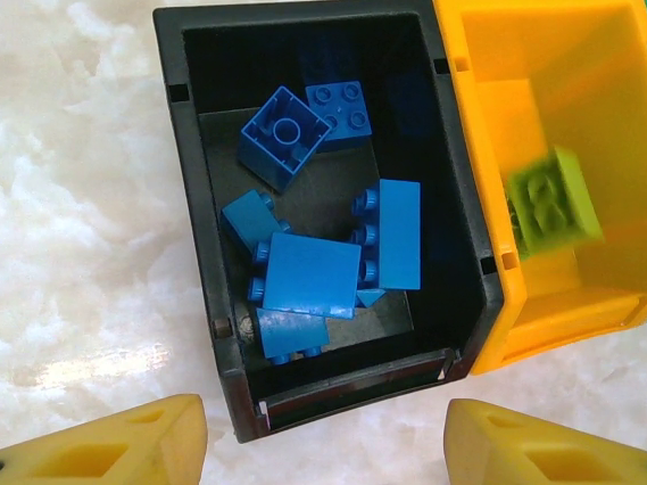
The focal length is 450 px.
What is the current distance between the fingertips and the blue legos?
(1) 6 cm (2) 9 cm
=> 2
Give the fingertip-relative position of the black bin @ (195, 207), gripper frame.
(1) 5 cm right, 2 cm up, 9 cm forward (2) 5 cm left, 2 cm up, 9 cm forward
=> 2
